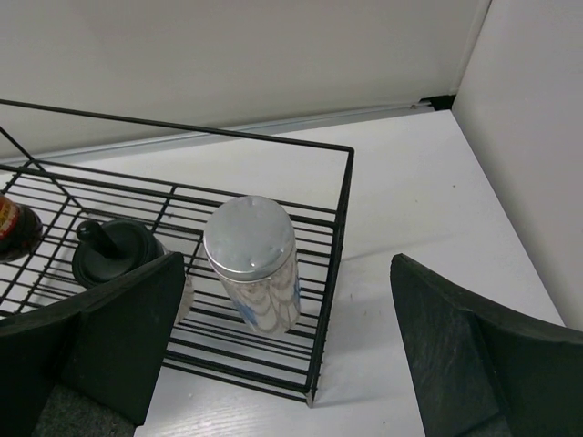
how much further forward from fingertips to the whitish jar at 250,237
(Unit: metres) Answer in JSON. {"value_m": 0.052}
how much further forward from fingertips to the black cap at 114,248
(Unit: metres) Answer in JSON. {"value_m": 0.068}
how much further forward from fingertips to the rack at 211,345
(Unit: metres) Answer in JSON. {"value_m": 0.089}
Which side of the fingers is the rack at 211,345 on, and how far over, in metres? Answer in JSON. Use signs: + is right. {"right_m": -0.110}
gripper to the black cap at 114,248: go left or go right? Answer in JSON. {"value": "left"}
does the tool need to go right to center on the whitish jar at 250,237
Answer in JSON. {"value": false}
